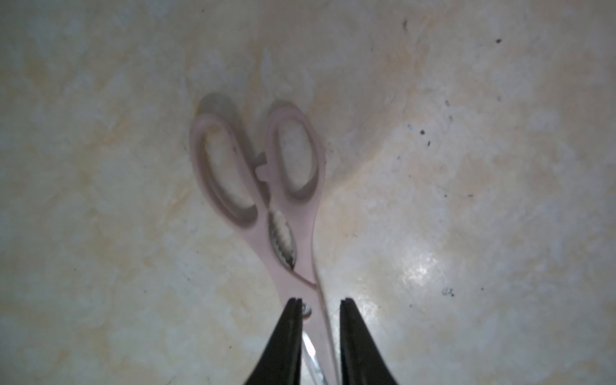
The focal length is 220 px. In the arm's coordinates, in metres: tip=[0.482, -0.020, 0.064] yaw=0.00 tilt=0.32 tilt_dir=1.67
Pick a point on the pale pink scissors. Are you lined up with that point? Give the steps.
Pale pink scissors: pixel (296, 282)
Spot straight below the gripper: (314, 262)
Gap right in the picture: about -0.012 m
Gap up in the picture: about -0.012 m
Picture right, in the arm's axes = (cos(yaw), sin(yaw)) = (cos(0.00), sin(0.00)) = (1.000, 0.000)
Picture up, in the arm's axes = (-sin(yaw), cos(yaw)) = (0.000, 1.000)
Move = gap right * picture right + gap up * picture up = -0.012 * (1.000, 0.000) + (-0.012) * (0.000, 1.000) = (-0.012, -0.012) m
Target = tip + move = (0.482, -0.020) + (-0.012, -0.012) = (0.470, -0.032) m
Length of the move = sqrt((-0.012)^2 + (-0.012)^2) = 0.017 m
Lined up (within 0.02 m)? 0.017 < 0.02, so yes
